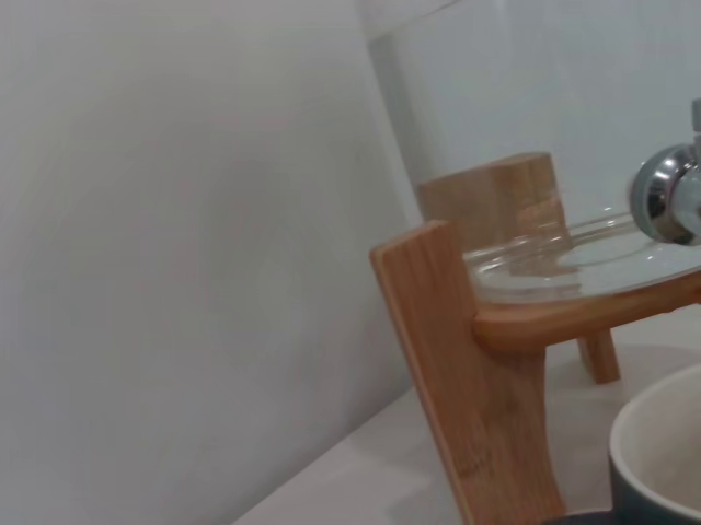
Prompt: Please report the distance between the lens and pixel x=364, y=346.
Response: roughly 48.2 cm

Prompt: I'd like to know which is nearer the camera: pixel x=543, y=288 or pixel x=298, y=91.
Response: pixel x=543, y=288

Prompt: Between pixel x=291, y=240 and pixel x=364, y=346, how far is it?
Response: roughly 10.1 cm

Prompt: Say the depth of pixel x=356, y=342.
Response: roughly 47.7 cm

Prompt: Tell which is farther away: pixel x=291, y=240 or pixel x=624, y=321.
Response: pixel x=291, y=240

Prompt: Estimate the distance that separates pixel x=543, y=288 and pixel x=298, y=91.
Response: roughly 23.4 cm

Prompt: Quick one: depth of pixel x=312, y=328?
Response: roughly 44.9 cm

